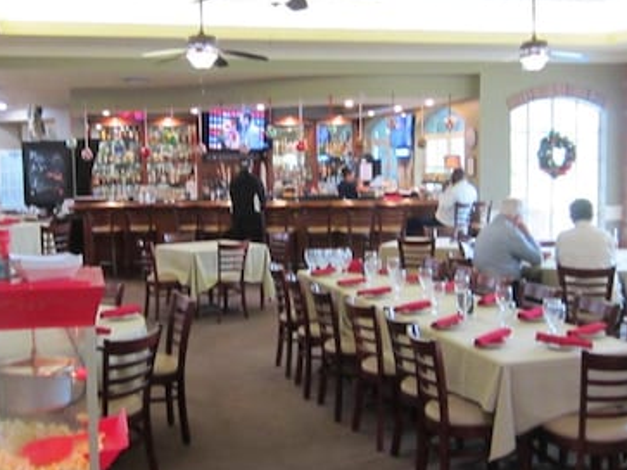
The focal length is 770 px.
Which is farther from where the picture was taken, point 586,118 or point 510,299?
point 586,118

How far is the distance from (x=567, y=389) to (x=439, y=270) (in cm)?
327

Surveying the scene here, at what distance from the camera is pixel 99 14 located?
1030cm

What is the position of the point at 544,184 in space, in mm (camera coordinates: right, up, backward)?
(3994, 880, -13410)

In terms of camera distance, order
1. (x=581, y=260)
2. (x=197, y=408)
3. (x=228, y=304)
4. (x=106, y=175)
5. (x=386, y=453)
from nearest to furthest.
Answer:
(x=386, y=453) < (x=197, y=408) < (x=581, y=260) < (x=228, y=304) < (x=106, y=175)

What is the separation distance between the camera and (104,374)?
409 centimetres

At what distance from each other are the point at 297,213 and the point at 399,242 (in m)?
3.38

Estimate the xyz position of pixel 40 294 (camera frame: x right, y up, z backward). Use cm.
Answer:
(-78, -17, -215)

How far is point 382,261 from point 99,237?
6212mm

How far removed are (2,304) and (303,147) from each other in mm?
12796

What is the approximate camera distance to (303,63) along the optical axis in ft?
38.3

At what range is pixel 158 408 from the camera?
579cm

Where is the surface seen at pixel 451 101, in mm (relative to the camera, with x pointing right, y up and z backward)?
(2357, 2288, -13220)

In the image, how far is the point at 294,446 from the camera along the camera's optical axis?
4.97 m

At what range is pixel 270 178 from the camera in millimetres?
14685

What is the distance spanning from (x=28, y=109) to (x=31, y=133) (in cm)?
65

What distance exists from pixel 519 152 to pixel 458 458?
9543 mm

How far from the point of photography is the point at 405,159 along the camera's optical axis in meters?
16.5

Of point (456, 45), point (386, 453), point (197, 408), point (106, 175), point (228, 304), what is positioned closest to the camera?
point (386, 453)

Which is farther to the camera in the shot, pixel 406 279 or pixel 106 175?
pixel 106 175

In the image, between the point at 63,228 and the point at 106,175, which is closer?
the point at 63,228

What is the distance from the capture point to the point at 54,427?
2382 millimetres

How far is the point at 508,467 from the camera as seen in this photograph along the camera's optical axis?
457 cm
